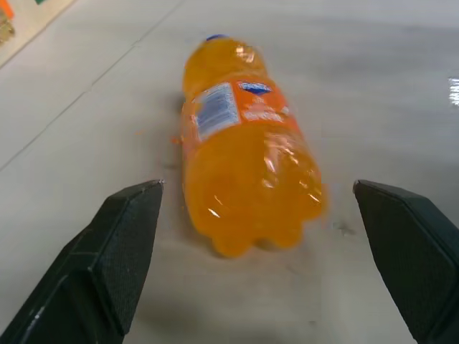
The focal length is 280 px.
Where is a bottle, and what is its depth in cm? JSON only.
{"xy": [247, 150], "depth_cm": 10.9}
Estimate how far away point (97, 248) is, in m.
0.06
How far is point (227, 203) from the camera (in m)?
0.11
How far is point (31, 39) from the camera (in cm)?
24.3
